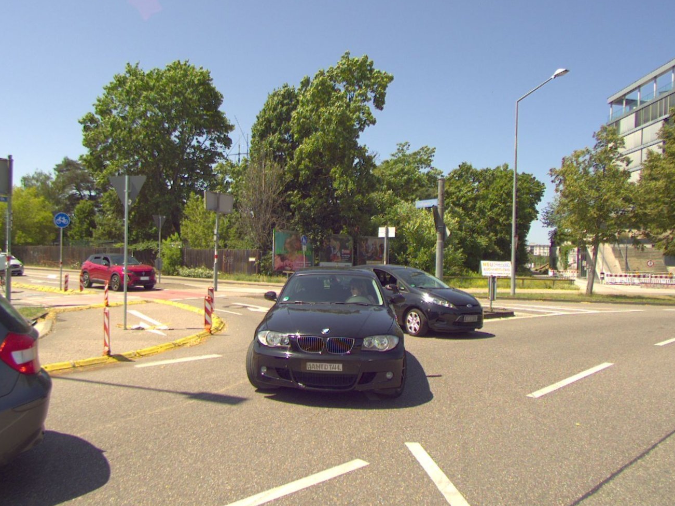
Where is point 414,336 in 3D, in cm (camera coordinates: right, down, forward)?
(151, 162, 1066)

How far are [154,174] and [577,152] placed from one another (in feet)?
125

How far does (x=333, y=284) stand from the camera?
8564 mm

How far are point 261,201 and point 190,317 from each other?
24069mm

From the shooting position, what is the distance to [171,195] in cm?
4985

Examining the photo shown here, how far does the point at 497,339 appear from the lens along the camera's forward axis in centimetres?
1054

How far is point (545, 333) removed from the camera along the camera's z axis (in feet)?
38.5

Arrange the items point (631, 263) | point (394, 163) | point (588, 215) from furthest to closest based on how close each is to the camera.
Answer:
point (394, 163) > point (631, 263) > point (588, 215)

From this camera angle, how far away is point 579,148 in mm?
29629

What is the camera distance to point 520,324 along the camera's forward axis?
13.3 m

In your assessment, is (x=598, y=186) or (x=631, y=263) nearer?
(x=598, y=186)

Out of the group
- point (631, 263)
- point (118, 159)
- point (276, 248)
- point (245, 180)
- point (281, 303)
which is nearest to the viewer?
point (281, 303)

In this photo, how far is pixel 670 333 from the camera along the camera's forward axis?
12.2m

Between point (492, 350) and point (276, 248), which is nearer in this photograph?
point (492, 350)

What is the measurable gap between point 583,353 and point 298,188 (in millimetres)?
32714

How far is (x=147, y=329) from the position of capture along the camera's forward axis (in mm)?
10457

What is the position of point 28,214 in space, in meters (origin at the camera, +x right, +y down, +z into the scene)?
(-33.58, -4.01, 52.33)

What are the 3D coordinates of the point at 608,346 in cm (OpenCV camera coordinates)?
(487, 163, 1007)

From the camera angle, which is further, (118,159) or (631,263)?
(631,263)

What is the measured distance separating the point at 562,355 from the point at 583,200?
69.5ft

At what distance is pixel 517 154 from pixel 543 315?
1317 centimetres

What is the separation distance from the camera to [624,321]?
15.0 m

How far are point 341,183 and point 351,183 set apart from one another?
62 centimetres
